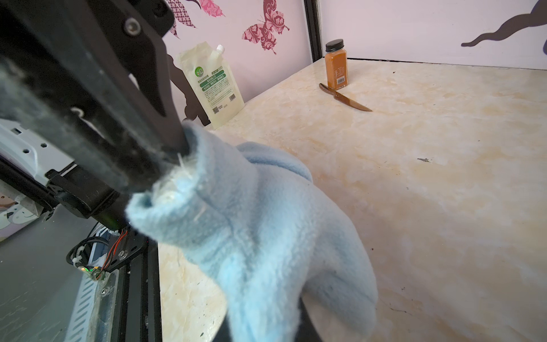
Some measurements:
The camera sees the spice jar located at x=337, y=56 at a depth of 47.5 cm.
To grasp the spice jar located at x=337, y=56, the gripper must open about 5.1 cm.
